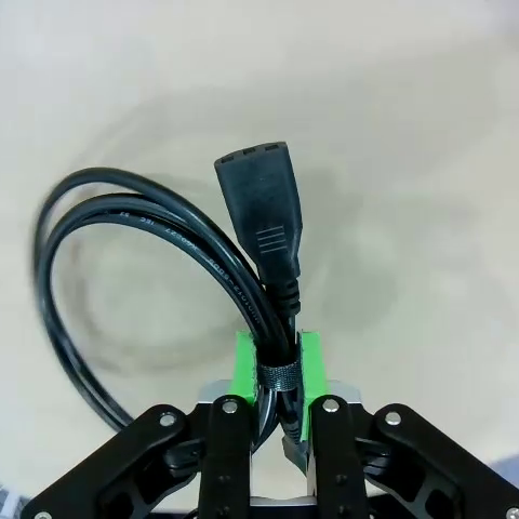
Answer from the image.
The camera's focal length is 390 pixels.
To fit around the plug near (260, 211), the fingers should spread 0.8 inches.
Relative to the camera, the plug near (260, 211) sits at a depth of 4.6 inches.
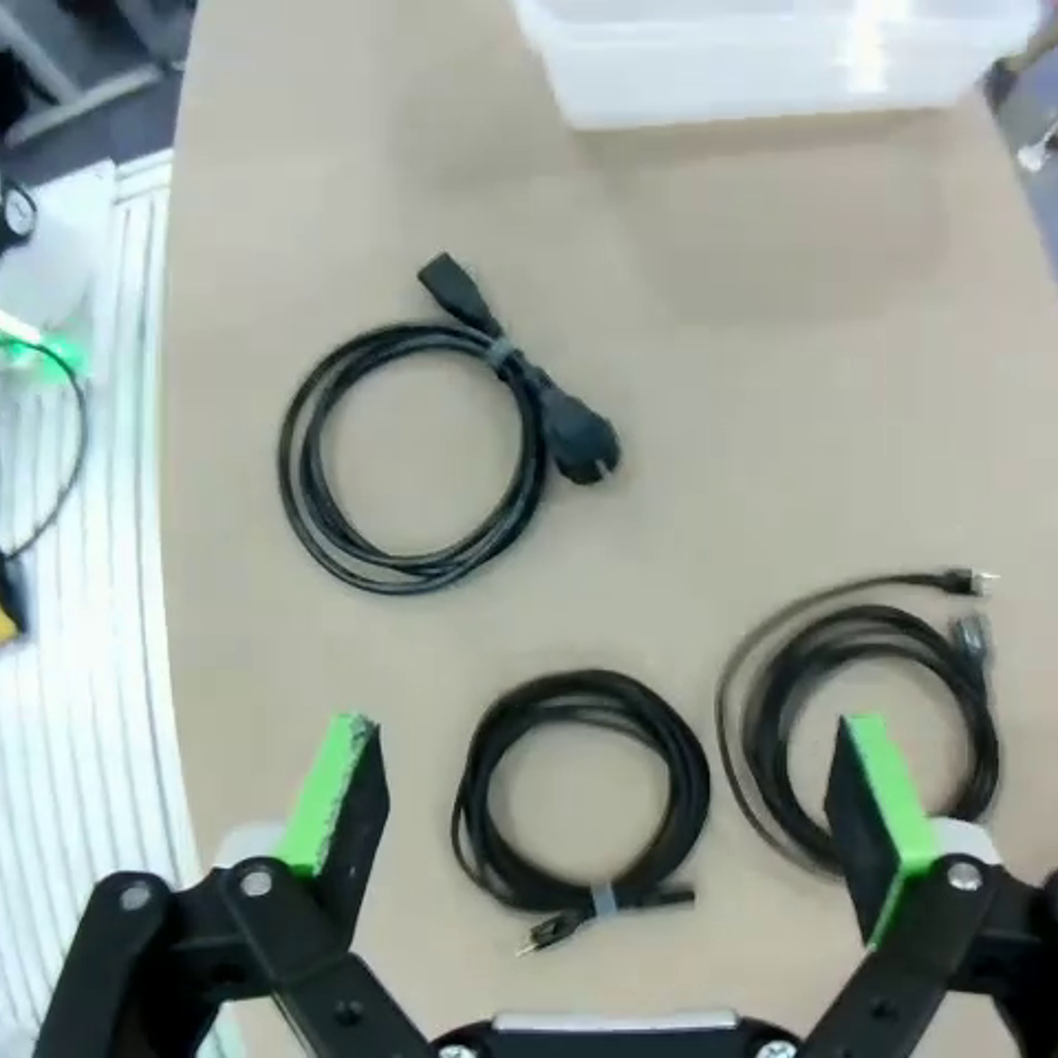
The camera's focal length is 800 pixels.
To fit around the large coil near (417, 450), the fingers should spread 6.4 inches.
Relative to the camera, the large coil near (417, 450) sits at a depth of 17.6 inches.
